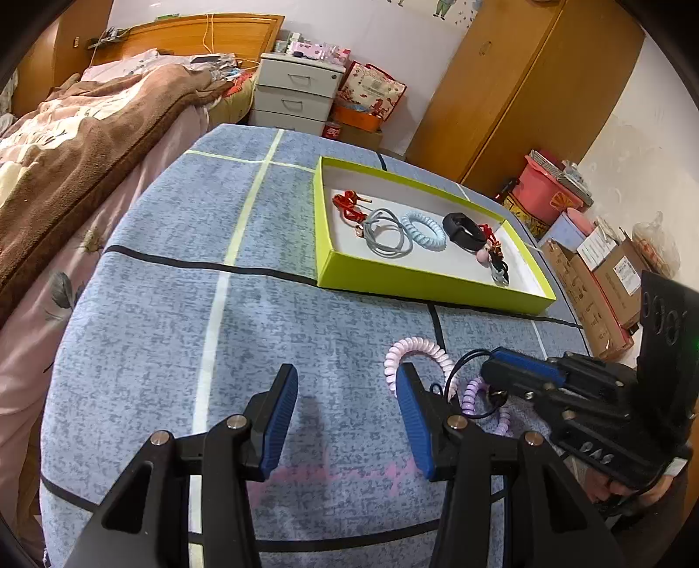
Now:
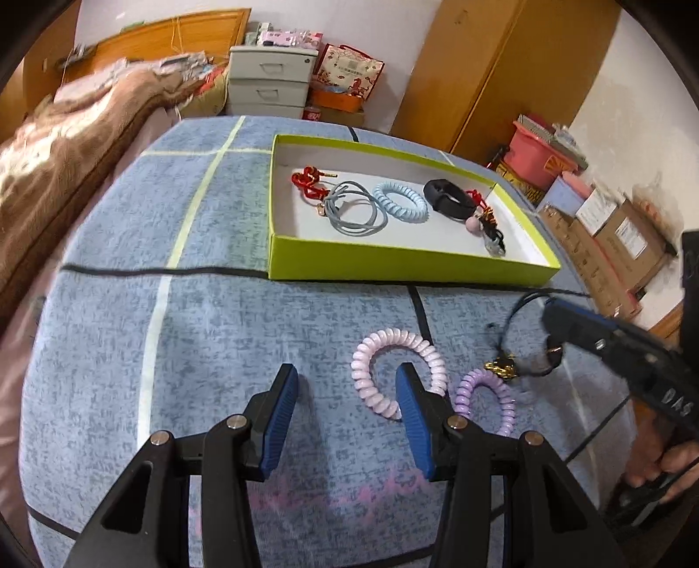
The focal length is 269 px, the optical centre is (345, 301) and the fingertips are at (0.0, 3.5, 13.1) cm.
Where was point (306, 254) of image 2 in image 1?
[352, 269]
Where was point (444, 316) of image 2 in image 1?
[456, 332]
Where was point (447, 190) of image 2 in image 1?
[463, 223]
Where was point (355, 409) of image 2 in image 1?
[386, 399]
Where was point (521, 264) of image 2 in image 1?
[522, 293]
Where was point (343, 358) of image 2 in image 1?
[378, 357]
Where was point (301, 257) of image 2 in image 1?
[348, 271]
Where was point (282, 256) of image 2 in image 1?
[333, 268]
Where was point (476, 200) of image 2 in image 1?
[486, 234]
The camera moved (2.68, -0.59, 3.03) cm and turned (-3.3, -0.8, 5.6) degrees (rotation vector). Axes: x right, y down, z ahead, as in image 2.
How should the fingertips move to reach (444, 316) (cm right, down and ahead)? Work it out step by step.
Same point in image 1: (456, 332)
Lens distortion: too large to triangulate
Estimated depth ~ 17.2 cm
Right of the camera ~ 6.6 cm
Down from the camera ~ 1.1 cm
From the fingertips = (right, down, depth) - fingertips = (6.6, 1.1, 17.2) - (0.0, 3.5, 13.1) = (6.6, -2.4, 4.1) cm
Between the fingers? no
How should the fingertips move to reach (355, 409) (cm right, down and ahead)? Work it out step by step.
Same point in image 1: (386, 399)
Lens distortion: small
With the camera's turn undone = (386, 399) rotated by (3.3, 0.8, -5.6) degrees = (398, 377)
Shift in x = 398 - 355 = 43 px
Pixels from centre = 398 - 345 = 53 px
Depth = (focal length * move right - pixels from centre * move ahead) / shift = (269 * 2.68 - 53 * 3.03) / 43 = (720.92 - 160.59) / 43 = 560.33 / 43 = 13.0 cm
Right of the camera ~ 0.5 cm
Down from the camera ~ 5.5 cm
From the fingertips = (right, down, depth) - fingertips = (0.5, 5.5, 13.0) - (0.0, 3.5, 13.1) = (0.5, 2.0, -0.1) cm
Between the fingers? no
